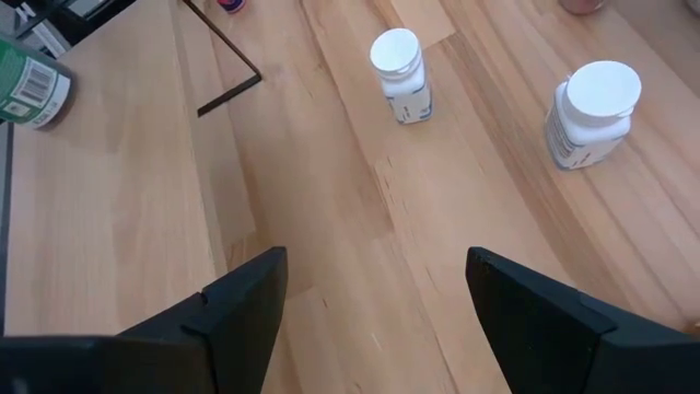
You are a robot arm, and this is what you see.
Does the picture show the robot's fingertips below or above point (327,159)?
Below

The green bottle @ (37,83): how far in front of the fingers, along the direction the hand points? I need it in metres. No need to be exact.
0.21 m

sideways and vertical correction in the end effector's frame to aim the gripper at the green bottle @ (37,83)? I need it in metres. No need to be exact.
Left: 0.27 m, up: 0.04 m

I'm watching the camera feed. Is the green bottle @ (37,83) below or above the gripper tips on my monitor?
Above

